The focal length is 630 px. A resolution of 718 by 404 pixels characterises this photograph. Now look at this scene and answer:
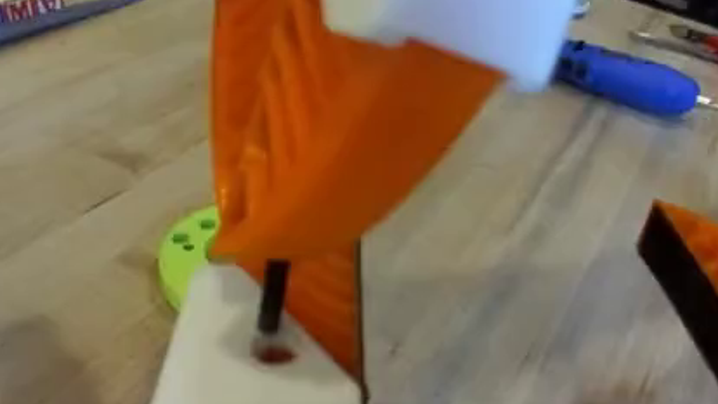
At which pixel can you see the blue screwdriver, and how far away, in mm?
(630, 75), 595 mm

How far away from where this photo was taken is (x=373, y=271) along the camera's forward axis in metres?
0.399

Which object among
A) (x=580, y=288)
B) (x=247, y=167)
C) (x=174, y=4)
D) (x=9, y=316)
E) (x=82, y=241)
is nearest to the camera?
(x=247, y=167)

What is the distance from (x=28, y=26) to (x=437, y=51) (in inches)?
22.50

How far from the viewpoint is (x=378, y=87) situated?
102mm

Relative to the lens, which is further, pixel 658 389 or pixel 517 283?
pixel 517 283

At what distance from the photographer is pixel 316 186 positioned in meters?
0.116

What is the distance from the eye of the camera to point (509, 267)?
418 millimetres

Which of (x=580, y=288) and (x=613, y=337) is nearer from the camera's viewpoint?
(x=613, y=337)

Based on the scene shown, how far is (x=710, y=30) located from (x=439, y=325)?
680mm

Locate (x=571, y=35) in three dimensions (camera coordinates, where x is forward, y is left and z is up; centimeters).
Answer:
(74.1, -25.0, 19.6)

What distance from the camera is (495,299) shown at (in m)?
0.394

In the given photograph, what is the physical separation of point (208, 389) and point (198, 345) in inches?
0.45

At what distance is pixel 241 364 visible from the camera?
0.407 ft

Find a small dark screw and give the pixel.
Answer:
[269,295]

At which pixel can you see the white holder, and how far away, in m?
[214, 389], 0.118 m

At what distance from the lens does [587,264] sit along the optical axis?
1.418ft

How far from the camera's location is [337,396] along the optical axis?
0.119 metres

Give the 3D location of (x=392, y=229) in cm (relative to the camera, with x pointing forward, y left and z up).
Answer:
(43.1, -2.3, -1.9)

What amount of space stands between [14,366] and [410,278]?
0.222 metres
